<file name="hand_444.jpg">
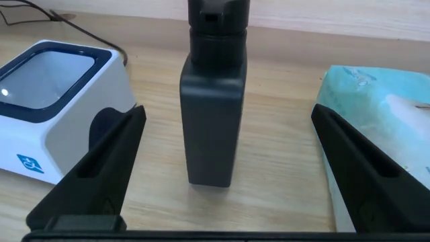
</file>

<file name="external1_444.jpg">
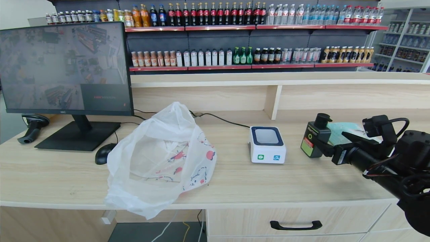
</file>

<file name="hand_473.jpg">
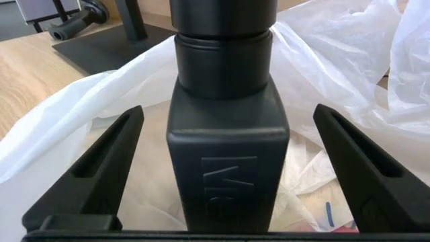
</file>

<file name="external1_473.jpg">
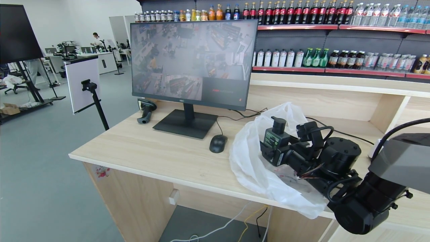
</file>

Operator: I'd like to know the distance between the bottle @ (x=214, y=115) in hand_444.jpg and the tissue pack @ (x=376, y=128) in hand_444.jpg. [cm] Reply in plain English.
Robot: Measured point to point, the bottle @ (x=214, y=115) in hand_444.jpg and the tissue pack @ (x=376, y=128) in hand_444.jpg are 10.5 cm apart.
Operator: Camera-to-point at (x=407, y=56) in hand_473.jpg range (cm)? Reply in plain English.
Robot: From the lens, the point at (x=407, y=56) in hand_473.jpg is about 13.9 cm away.
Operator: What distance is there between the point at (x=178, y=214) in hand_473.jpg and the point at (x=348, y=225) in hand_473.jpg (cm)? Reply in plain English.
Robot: The straight-line distance between the point at (x=178, y=214) in hand_473.jpg and the point at (x=348, y=225) in hand_473.jpg is 10.5 cm.
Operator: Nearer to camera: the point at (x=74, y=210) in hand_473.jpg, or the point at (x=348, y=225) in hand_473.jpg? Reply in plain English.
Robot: Comparing the point at (x=74, y=210) in hand_473.jpg with the point at (x=348, y=225) in hand_473.jpg, the nearer to the camera is the point at (x=74, y=210) in hand_473.jpg.
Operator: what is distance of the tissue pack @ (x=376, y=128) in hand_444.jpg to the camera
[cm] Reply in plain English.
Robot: The camera is separated from the tissue pack @ (x=376, y=128) in hand_444.jpg by 13.6 cm.
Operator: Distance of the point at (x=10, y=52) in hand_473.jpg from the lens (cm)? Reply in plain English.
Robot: The camera depth at the point at (x=10, y=52) in hand_473.jpg is 44.2 cm.
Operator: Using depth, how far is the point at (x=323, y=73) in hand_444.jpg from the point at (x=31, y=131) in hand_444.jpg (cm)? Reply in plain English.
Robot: The distance separating the point at (x=323, y=73) in hand_444.jpg and the point at (x=31, y=131) in hand_444.jpg is roughly 32.9 cm.
